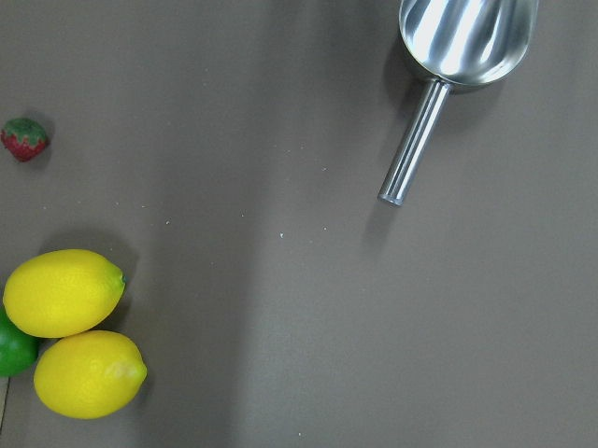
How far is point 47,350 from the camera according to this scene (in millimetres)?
339

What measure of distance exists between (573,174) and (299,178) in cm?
22.4

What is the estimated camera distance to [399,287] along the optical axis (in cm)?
36.4

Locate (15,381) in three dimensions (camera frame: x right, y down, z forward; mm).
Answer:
(-253, 141, 382)

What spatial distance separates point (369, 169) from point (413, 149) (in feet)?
0.194

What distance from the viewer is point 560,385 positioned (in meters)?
0.366

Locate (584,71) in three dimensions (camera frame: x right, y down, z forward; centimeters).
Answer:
(22.8, -12.2, 34.5)

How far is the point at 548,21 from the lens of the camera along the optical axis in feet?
1.126

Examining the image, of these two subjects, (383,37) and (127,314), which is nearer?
(383,37)

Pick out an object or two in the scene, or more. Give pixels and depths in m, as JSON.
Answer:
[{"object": "steel scoop", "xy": [463, 37], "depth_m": 0.326}]

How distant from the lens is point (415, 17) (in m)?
0.312

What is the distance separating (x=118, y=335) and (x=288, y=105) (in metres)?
0.232

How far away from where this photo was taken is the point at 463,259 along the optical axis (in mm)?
360

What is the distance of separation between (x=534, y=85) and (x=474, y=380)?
25.0 centimetres

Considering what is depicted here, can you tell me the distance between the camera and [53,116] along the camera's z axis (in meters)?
0.363

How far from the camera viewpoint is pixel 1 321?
339 mm
